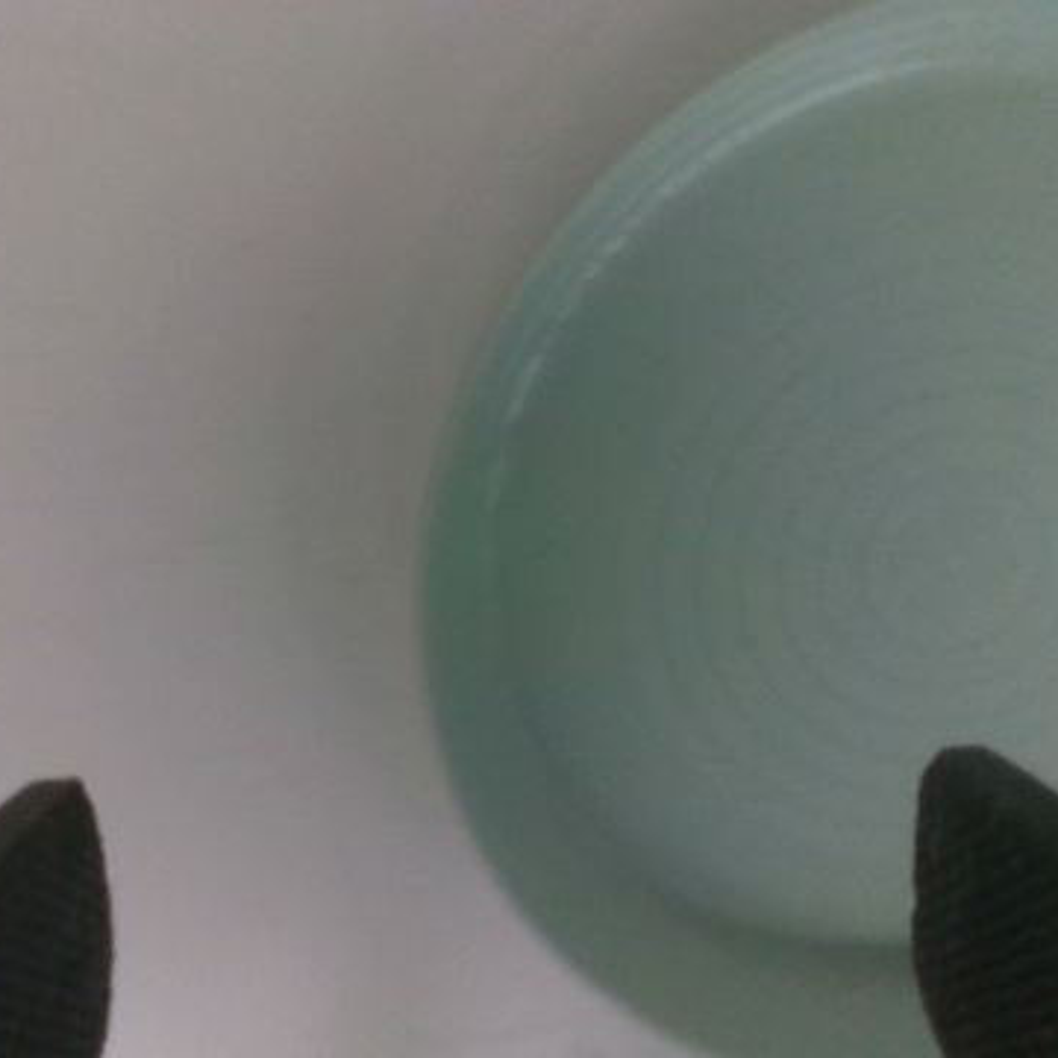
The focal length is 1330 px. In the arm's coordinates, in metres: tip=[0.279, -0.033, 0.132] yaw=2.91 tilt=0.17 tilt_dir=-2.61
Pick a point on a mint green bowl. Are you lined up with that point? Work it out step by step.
Mint green bowl: pixel (930, 465)
Going straight down, the gripper lands at: (426, 573)
Gap right in the image ≈ 0.083 m
Gap up in the image ≈ 0.013 m
Image right, in the arm's axes = (cos(yaw), sin(yaw)) = (cos(2.91), sin(2.91)) = (-0.973, 0.230)
Image up, in the arm's axes = (-sin(yaw), cos(yaw)) = (-0.230, -0.973)
Move = gap right * image right + gap up * image up = 0.083 * (-0.973, 0.230) + 0.013 * (-0.230, -0.973) = (-0.084, 0.006) m
Goal = tip + move = (0.279, -0.033) + (-0.084, 0.006) = (0.195, -0.027) m
Distance to move = sqrt((-0.084)^2 + 0.006^2) = 0.084 m
Lined up (within 0.02 m)? 0.084 >= 0.02, so no
